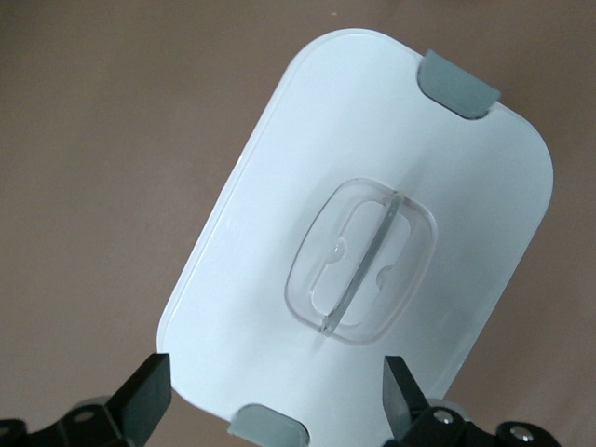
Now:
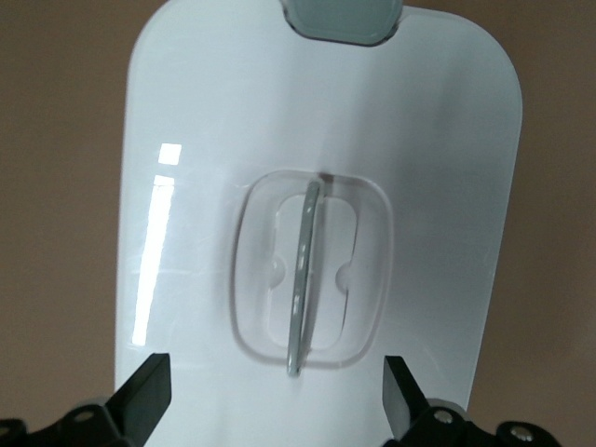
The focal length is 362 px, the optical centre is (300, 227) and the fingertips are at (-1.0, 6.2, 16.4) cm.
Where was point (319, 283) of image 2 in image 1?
[364, 274]
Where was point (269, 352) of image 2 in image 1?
[303, 314]
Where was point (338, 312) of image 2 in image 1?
[368, 301]
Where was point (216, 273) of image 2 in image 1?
[291, 235]
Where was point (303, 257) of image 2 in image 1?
[366, 252]
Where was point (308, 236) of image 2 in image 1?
[373, 234]
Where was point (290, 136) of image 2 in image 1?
[386, 157]
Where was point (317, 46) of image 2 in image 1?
[430, 103]
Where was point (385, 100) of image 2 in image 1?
[461, 160]
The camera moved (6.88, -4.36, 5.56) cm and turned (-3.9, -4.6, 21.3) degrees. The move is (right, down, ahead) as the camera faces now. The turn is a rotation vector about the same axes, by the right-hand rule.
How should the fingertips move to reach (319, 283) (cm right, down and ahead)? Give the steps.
In image 1: (364, 274)
Lens distortion: small
Without the rotation = (364, 274) rotated by (3.9, 4.6, -21.3) degrees = (402, 218)
Disparity in x = 402 − 319 = 83 px
Pixels from centre = 402 − 300 = 102 px
Depth = (focal length × move right − pixels from centre × move ahead) ÷ disparity = (362 × 6.88 − 102 × 5.56) ÷ 83 = (2490.56 − 567.12) ÷ 83 = 1923.44 ÷ 83 = 23.2 cm
Right of the camera = (x − centre x) × depth ÷ focal length = (319 − 300) × 23.2 ÷ 362 = 1.2 cm
Down from the camera = (y − centre y) × depth ÷ focal length = (283 − 227) × 23.2 ÷ 362 = 3.6 cm
From the fingertips = (right, down, depth) − fingertips = (1.2, 3.6, 23.2) − (-1.0, 6.2, 16.4) = (2.2, -2.6, 6.8) cm
Would the fingertips close on that exact spot? no
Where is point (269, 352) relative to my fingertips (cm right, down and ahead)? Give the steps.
In image 1: (303, 314)
Lens distortion: small
Without the rotation = (303, 314) rotated by (3.9, 4.6, -21.3) degrees = (358, 277)
Disparity in x = 358 − 269 = 89 px
Pixels from centre = 358 − 300 = 58 px
Depth = (focal length × move right − pixels from centre × move ahead) ÷ disparity = (362 × 6.88 − 58 × 5.56) ÷ 89 = (2490.56 − 322.48) ÷ 89 = 2168.08 ÷ 89 = 24.4 cm
Right of the camera = (x − centre x) × depth ÷ focal length = (269 − 300) × 24.4 ÷ 362 = -2.1 cm
Down from the camera = (y − centre y) × depth ÷ focal length = (352 − 227) × 24.4 ÷ 362 = 8.4 cm
From the fingertips = (right, down, depth) − fingertips = (-2.1, 8.4, 24.4) − (-1.0, 6.2, 16.4) = (-1.1, 2.2, 8.0) cm
Would the fingertips close on that exact spot? no
